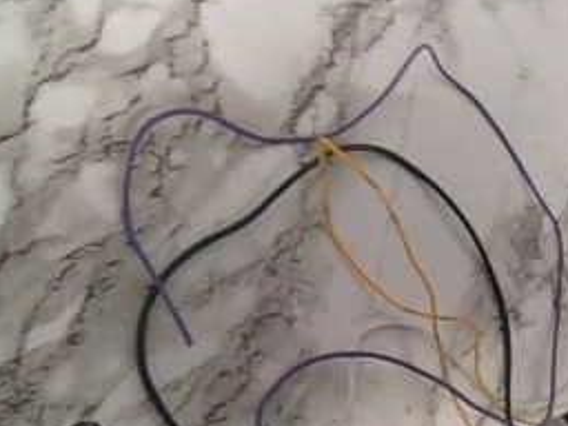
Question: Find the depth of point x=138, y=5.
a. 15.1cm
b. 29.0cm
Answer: b

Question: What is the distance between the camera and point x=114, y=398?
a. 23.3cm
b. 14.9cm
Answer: a

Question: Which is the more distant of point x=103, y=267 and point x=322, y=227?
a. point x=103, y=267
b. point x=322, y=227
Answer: b

